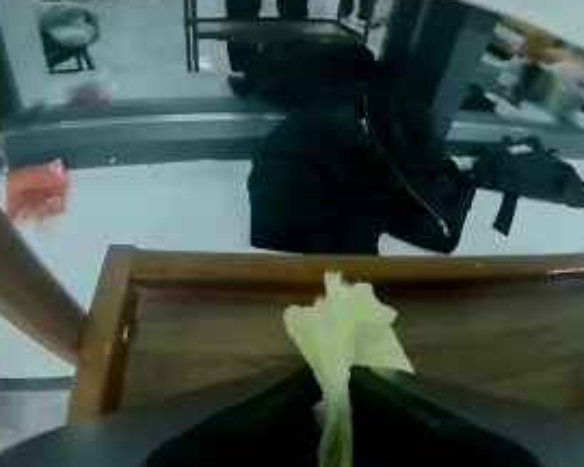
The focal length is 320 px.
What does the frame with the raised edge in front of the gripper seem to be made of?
It seems to be made of brown wood.
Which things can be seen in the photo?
In view are a gripper, a crumpled pale yellow item, a wooden frame, dark fabric items, a reddish plastic-looking item, and a chair in the background.
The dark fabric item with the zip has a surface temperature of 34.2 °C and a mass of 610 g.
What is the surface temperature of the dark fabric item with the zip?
Its surface temperature is 34.2 °C.
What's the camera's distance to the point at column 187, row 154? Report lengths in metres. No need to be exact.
0.60 m.
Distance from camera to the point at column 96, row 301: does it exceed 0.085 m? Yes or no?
Yes.
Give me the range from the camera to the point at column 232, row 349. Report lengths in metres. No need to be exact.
0.12 m.
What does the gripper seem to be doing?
It seems to be holding a crumpled, pale yellow, cloth-like item over a wooden surface.
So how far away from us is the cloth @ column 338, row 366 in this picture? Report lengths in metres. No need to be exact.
0.10 m.
